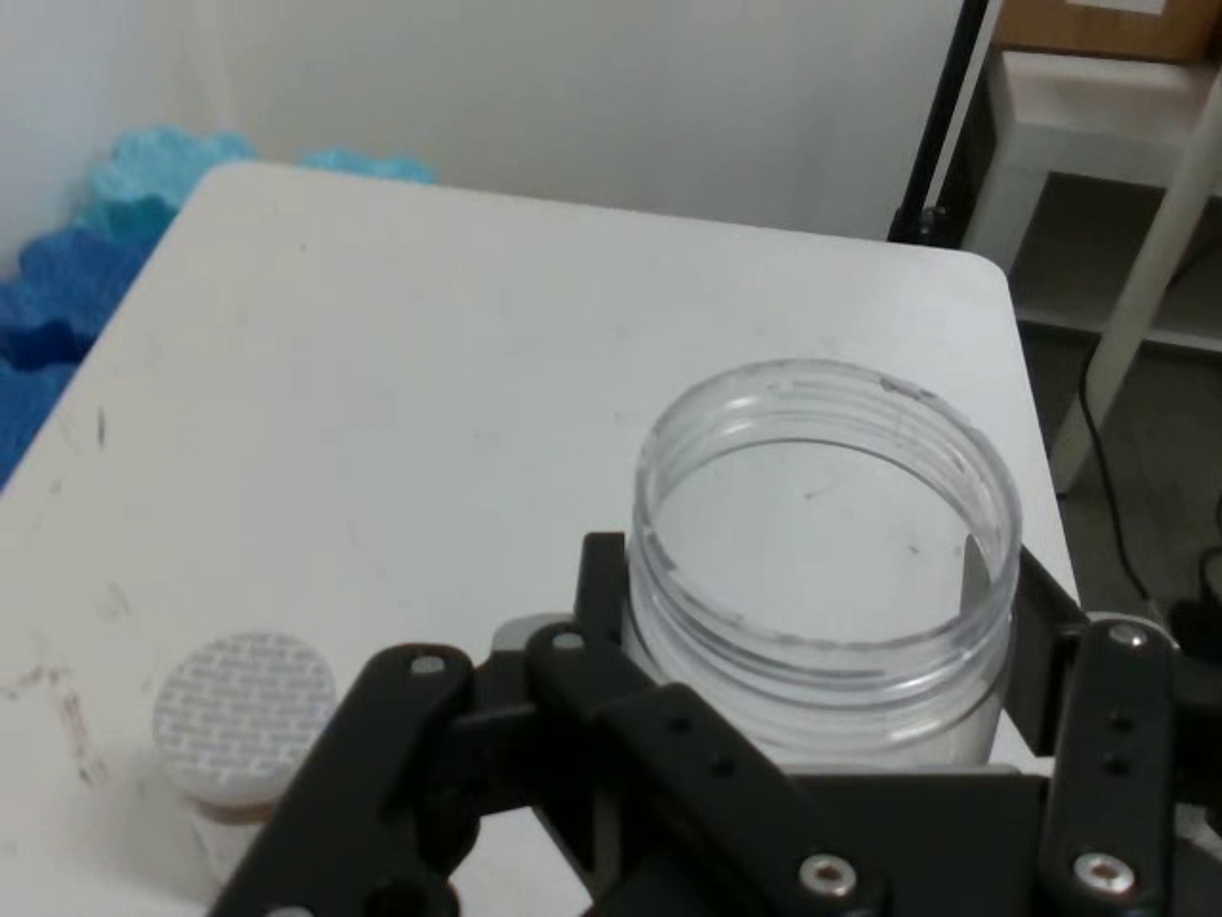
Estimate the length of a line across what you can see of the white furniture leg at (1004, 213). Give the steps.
Physical size ≈ 6.0 cm
Edge pixels: (977, 203), (1029, 223)
Size in the image = √((1029 - 977)² + (223 - 203)²) = 56 px
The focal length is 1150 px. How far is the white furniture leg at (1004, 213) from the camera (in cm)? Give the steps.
Depth = focal length × physical size / size in the image = 1150 × 6.0 / 56 = 123.2 cm
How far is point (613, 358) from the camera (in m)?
0.753
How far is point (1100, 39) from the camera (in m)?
1.287
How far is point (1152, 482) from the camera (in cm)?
146.3
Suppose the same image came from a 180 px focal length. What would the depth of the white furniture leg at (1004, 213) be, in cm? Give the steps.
Depth = focal length × physical size / size in the image = 180 × 6.0 / 56 = 19.3 cm
